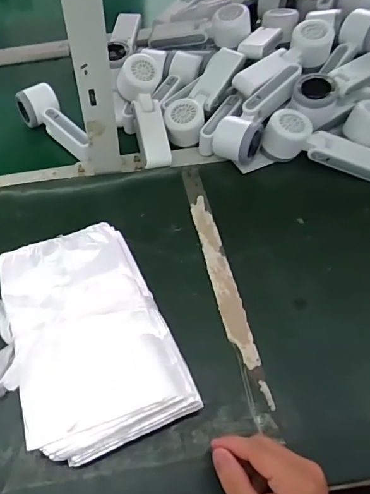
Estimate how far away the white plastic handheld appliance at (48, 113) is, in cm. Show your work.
Endpoints: (28, 87), (84, 161)
True span ≈ 14.2 cm
Span in the image = √((84 − 28)² + (161 − 87)²) = 93 px
Focal length ≈ 420 px
Distance from the camera = focal length × true span / span in the image = 420 × 14.2 / 93 = 64.1 cm
